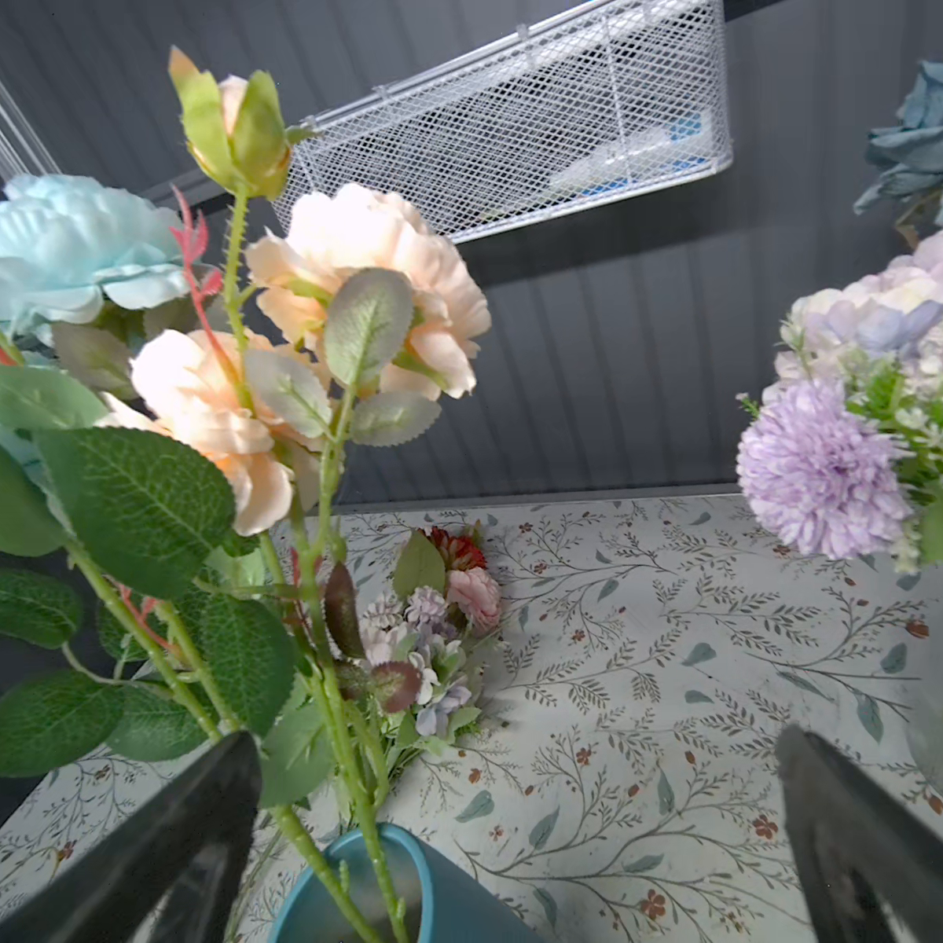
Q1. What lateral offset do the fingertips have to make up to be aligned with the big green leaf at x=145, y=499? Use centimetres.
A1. left 9.3 cm

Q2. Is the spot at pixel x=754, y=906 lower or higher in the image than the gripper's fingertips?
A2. lower

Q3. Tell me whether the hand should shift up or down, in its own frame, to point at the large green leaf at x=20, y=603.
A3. down

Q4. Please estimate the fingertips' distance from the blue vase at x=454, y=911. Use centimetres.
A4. 16.5 cm

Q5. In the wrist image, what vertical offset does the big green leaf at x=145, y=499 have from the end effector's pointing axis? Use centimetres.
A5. up 2.0 cm

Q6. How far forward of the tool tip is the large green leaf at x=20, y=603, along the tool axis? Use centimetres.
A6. 8.1 cm

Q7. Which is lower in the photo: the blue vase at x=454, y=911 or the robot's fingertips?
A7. the blue vase at x=454, y=911

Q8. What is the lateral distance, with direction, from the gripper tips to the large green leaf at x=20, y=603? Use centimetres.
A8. left 17.1 cm

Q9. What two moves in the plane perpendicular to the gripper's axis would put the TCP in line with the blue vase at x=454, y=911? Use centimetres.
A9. left 2.6 cm, down 15.6 cm

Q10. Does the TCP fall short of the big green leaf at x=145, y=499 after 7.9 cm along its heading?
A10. nope

